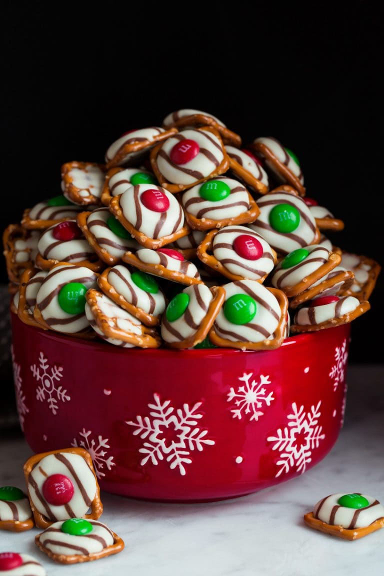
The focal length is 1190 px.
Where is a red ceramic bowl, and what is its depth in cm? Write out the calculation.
Location: (184, 410)
Endpoints: (18, 404), (341, 417)
Size in the image = sqrt((341 - 18)**2 + (417 - 404)**2) = 323 px
True size ~ 13.7 cm
Distance = focal length * true size / size in the image = 1190 * 13.7 / 323 = 50.5 cm
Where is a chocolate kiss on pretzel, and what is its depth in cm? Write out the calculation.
Location: (62, 486)
Endpoints: (35, 454), (95, 519)
Size in the image = sqrt((95 - 35)**2 + (519 - 454)**2) = 88 px
True size ~ 3.7 cm
Distance = focal length * true size / size in the image = 1190 * 3.7 / 88 = 50.0 cm
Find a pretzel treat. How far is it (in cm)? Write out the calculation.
Location: (78, 541)
Endpoints: (34, 541), (123, 541)
Size in the image = 123 - 34 = 89 px
True size ~ 3.6 cm
Distance = focal length * true size / size in the image = 1190 * 3.6 / 89 = 48.1 cm
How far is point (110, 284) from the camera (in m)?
0.495
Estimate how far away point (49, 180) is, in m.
0.653
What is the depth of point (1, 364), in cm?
63.3
